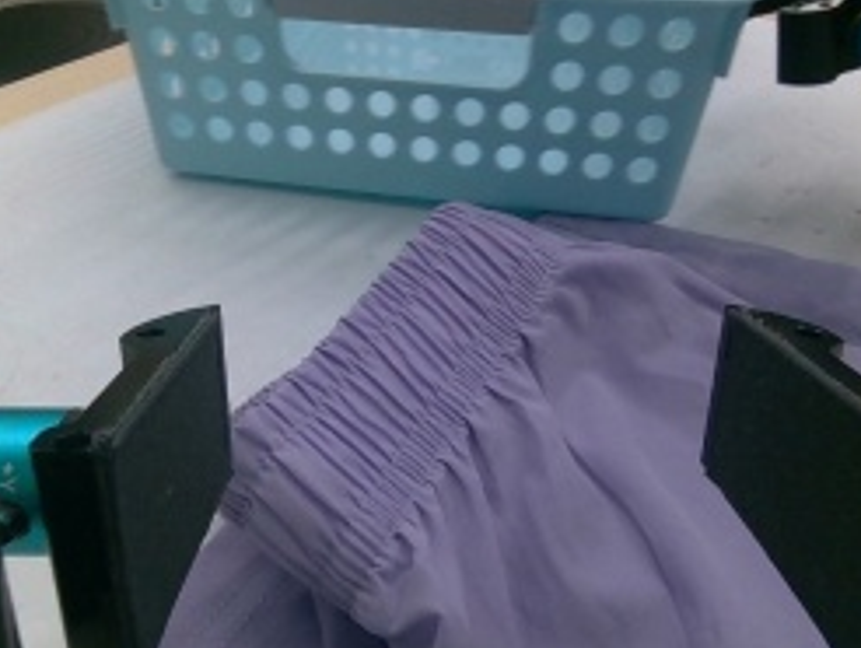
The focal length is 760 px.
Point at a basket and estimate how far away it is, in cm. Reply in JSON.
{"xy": [477, 96], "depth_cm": 25.5}
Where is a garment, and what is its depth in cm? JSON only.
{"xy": [488, 593], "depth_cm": 16.3}
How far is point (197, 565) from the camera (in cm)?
17.2
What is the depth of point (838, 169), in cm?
33.6
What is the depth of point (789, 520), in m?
0.09
